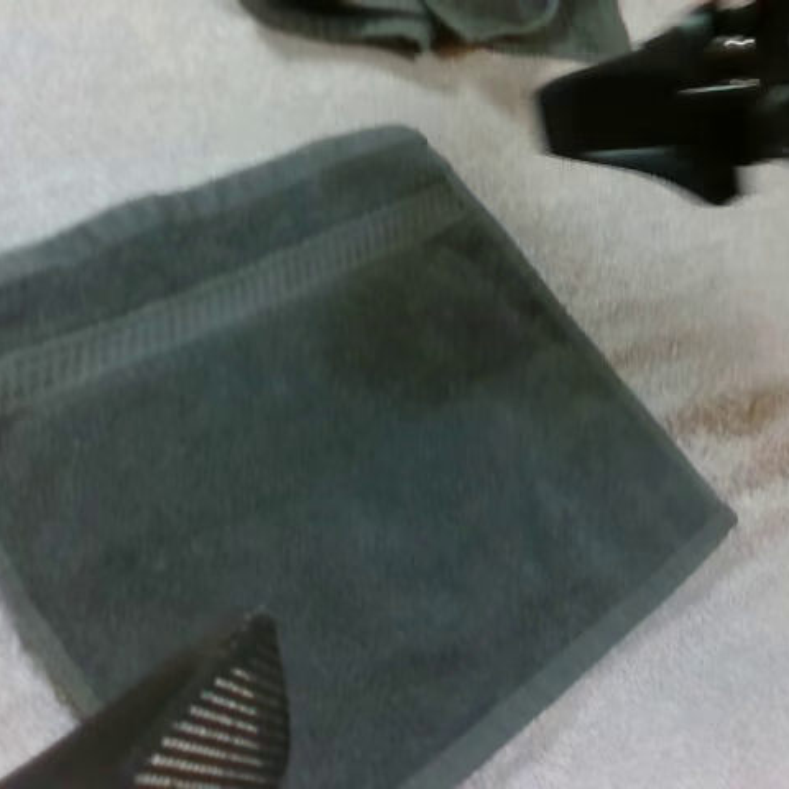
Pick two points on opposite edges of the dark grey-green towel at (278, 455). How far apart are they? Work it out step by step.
Real span ≈ 29.1 cm
Edge pixels: (89, 222), (507, 738)
Span in the image = √((507 − 89)² + (738 − 222)²) = 664 px
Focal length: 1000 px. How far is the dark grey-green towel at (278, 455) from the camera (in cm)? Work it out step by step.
Depth = focal length × real span ÷ span in the image = 1000 × 29.1 ÷ 664 = 43.8 cm
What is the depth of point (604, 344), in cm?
54.2
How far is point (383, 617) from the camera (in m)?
0.420
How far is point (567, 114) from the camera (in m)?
0.340
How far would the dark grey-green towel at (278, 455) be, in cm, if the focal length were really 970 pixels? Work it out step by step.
Depth = focal length × real span ÷ span in the image = 970 × 29.1 ÷ 664 = 42.5 cm
